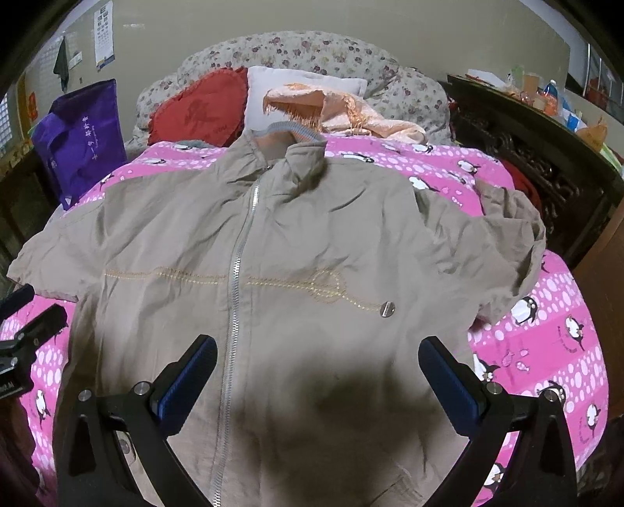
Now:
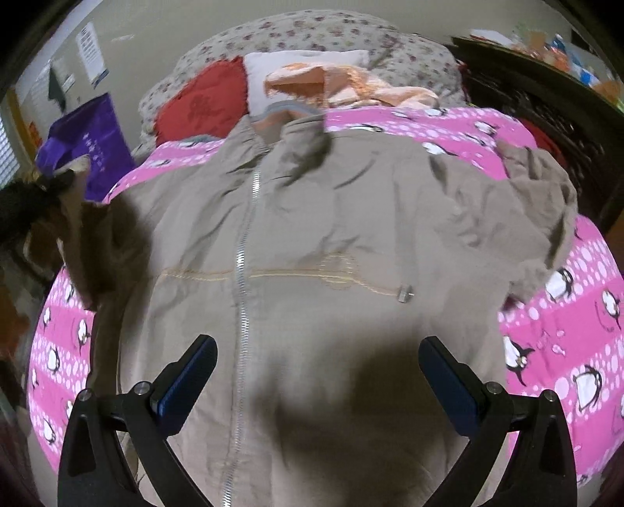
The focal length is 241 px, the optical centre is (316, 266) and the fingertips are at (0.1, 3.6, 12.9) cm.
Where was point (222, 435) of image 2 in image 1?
[209, 434]
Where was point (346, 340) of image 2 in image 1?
[332, 348]
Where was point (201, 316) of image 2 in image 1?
[191, 317]
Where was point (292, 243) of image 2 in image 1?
[287, 256]
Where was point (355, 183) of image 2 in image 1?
[347, 207]
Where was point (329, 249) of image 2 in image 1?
[320, 265]
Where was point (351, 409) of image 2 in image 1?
[334, 410]
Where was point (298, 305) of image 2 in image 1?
[288, 314]
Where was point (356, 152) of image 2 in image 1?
[349, 179]
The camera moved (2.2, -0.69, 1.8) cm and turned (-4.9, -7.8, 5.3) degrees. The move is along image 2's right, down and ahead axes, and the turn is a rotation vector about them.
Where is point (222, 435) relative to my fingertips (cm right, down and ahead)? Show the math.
Match in image 1: (209, 434)
Lens distortion: large, but it has little effect on this depth
Corrected for the turn = (209, 434) rotated by (4.9, 7.8, -5.3) degrees = (264, 405)
Disparity in x = 264 - 222 = 42 px
Pixels from centre = 264 - 316 = -52 px
Depth = (focal length · move right - pixels from centre · move ahead) / disparity = (241 · 2.2 - (-52) · 1.8) / 42 = (530.2 - (-93.6)) / 42 = 623.8 / 42 = 14.9 cm
Right of the camera ≈ -7.7 cm
Down from the camera ≈ 13.8 cm
From the fingertips = (right, down, depth) - fingertips = (-7.7, 13.8, 14.9) - (0.1, 3.6, 12.9) = (-7.8, 10.2, 2.0) cm
Between the fingers? no
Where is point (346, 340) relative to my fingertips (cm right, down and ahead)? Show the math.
Match in image 1: (332, 348)
Lens distortion: small
Corrected for the turn = (332, 348) rotated by (4.9, 7.8, -5.3) degrees = (371, 324)
Disparity in x = 371 - 346 = 25 px
Pixels from centre = 371 - 316 = 55 px
Depth = (focal length · move right - pixels from centre · move ahead) / disparity = (241 · 2.2 - 55 · 1.8) / 25 = (530.2 - 99) / 25 = 431.2 / 25 = 17.2 cm
Right of the camera ≈ 2.3 cm
Down from the camera ≈ 5.5 cm
From the fingertips = (right, down, depth) - fingertips = (2.3, 5.5, 17.2) - (0.1, 3.6, 12.9) = (2.2, 1.9, 4.3) cm
Between the fingers? no
